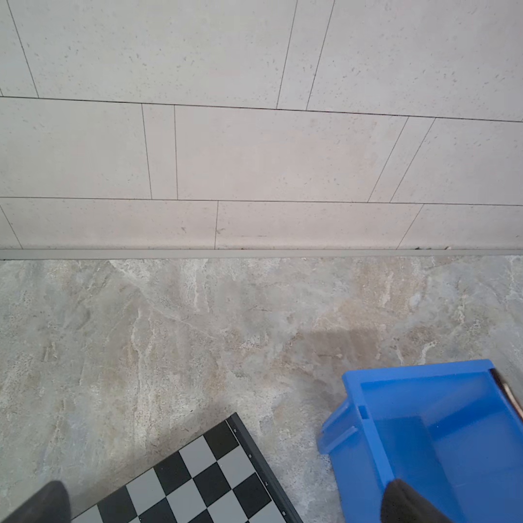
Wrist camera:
**The black-and-white chessboard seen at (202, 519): still ahead of the fingertips after they advance 6.3 centimeters in the direction they face? True or false?**
True

**Compared with the jaws, is the black-and-white chessboard on the left or the right?**
left

**In this picture, the blue bin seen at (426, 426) is left of the gripper or right?**
right

**Would moving the gripper 16 centimeters in its pointing direction leave it still before the blue bin? True or false?**
True

**vertical offset, wrist-cam image, gripper line to the black-and-white chessboard
Give it in cm. Round it.**
down: 20

